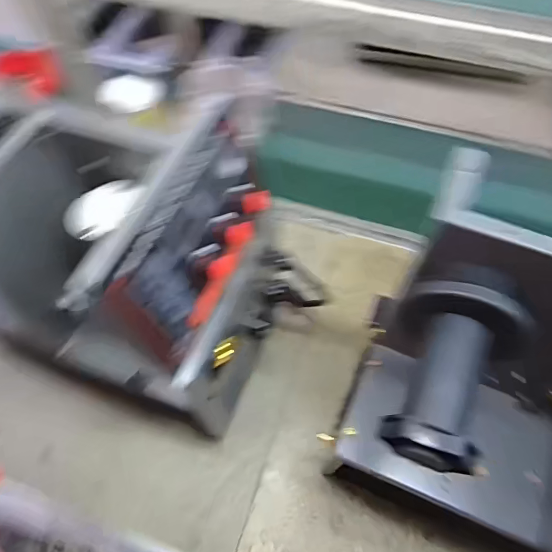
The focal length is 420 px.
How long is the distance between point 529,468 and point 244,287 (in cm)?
37.1

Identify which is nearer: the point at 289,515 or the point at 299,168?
the point at 289,515

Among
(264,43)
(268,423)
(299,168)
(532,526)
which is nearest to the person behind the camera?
(532,526)

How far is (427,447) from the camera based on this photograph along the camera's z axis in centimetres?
28.9

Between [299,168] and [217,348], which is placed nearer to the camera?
[217,348]

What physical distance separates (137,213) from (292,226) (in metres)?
0.483

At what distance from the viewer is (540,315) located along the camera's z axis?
16.71 inches

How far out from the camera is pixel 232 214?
1.412 feet

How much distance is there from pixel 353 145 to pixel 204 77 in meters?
0.342

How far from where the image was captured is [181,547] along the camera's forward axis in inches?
21.89

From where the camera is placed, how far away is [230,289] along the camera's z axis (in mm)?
449

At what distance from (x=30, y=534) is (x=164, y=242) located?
1.626 feet

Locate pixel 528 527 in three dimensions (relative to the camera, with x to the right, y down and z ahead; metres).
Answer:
(0.276, 0.274, 0.436)

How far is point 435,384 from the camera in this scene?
32.1 centimetres

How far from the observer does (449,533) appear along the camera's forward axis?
21.34 inches

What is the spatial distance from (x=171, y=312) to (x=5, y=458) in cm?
45.9

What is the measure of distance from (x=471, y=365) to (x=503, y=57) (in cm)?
46.1

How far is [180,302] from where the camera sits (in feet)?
1.245

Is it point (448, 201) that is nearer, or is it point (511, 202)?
point (448, 201)

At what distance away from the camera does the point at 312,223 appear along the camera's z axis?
0.805 meters

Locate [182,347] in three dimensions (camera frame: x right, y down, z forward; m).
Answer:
(-0.090, 0.069, 0.396)

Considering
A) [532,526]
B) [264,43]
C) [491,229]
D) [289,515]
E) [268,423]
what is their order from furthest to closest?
[264,43], [268,423], [289,515], [532,526], [491,229]

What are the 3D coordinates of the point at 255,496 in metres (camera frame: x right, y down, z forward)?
(-0.029, 0.317, 0.582)
